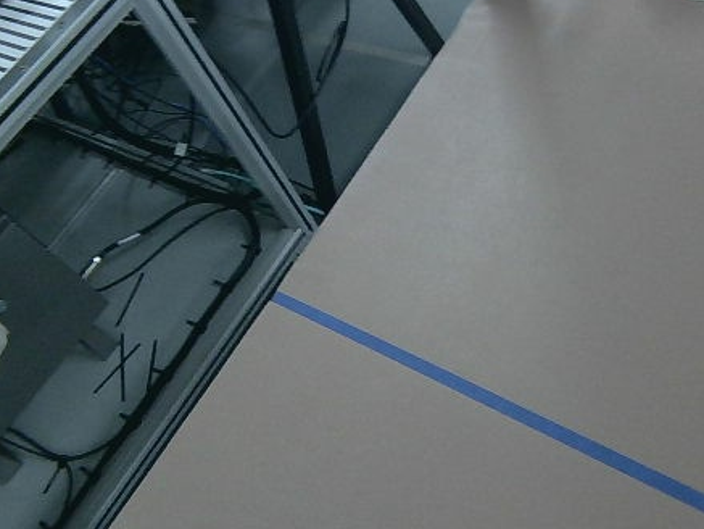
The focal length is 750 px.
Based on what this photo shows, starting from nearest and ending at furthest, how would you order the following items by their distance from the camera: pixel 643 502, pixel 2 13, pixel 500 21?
pixel 643 502, pixel 500 21, pixel 2 13

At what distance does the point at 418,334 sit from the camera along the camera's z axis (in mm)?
542

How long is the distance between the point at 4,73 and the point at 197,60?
28.6 cm

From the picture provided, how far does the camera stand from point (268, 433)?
0.543 m

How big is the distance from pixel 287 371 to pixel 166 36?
2.291 feet

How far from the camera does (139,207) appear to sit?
1.807m

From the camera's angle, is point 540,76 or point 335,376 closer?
point 335,376

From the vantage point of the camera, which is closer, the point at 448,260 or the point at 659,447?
the point at 659,447

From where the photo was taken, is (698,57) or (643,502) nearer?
(643,502)

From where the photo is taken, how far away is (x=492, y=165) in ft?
1.950

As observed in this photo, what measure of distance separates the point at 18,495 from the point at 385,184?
4.050ft

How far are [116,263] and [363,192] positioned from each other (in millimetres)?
1237

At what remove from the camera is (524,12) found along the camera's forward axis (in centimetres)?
66.7

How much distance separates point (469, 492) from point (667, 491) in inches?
4.59

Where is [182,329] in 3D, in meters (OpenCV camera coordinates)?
(-0.352, 0.135, 1.574)

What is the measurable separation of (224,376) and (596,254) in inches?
11.49

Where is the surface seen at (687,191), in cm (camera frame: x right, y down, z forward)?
(23.8, -5.2, 52.4)

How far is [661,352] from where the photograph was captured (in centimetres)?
47.5

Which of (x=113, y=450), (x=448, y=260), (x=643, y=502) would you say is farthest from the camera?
(x=113, y=450)

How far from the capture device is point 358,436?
1.700 ft

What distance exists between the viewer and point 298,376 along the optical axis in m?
0.558

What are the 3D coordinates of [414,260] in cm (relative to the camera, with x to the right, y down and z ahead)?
(4.8, -0.3, 57.5)

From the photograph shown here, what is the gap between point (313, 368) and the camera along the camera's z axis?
55.6 cm
